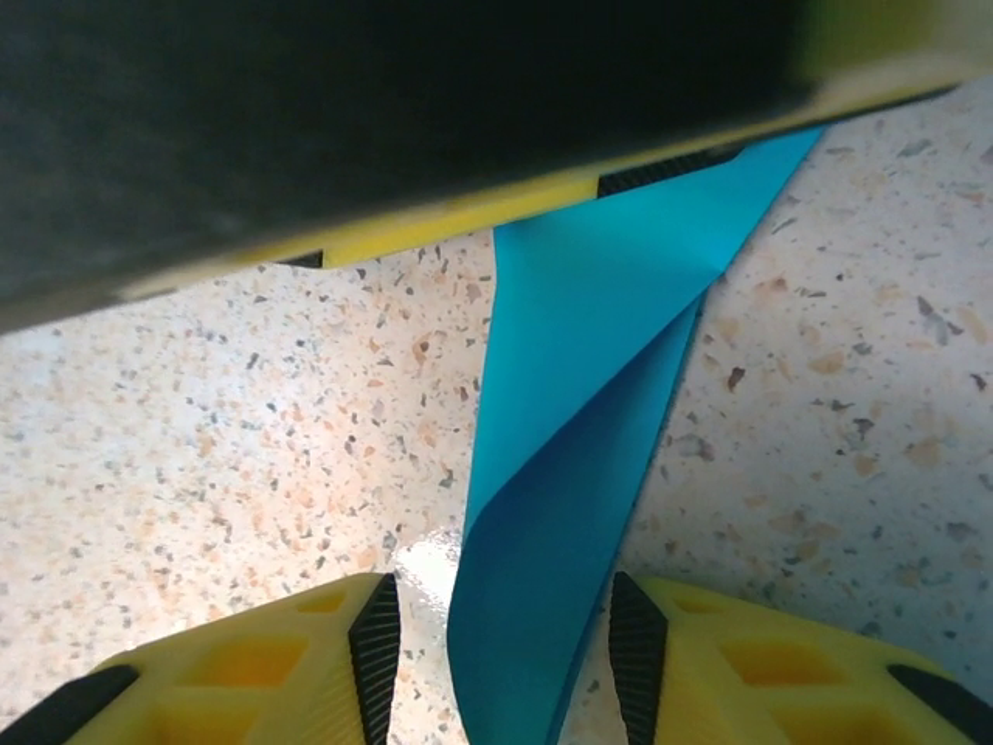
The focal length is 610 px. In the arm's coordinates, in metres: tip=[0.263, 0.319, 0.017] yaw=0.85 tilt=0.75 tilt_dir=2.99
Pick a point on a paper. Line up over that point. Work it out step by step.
Paper: pixel (582, 419)
Where the gripper would land: (531, 594)
Offset right in the picture: about 0.010 m
Offset up in the picture: about 0.029 m
Picture right, in the arm's axes = (cos(yaw), sin(yaw)) = (cos(0.85), sin(0.85)) = (0.660, 0.751)
Picture up, in the arm's axes = (-sin(yaw), cos(yaw)) = (-0.751, 0.660)
Move = offset right * picture right + offset up * picture up = 0.010 * (0.660, 0.751) + 0.029 * (-0.751, 0.660) = (-0.015, 0.027) m
Goal = tip + move = (0.263, 0.319) + (-0.015, 0.027) = (0.248, 0.346) m
Distance to move = sqrt((-0.015)^2 + 0.027^2) = 0.031 m
Lined up before moving (within 0.02 m)? 0.031 >= 0.02, so no
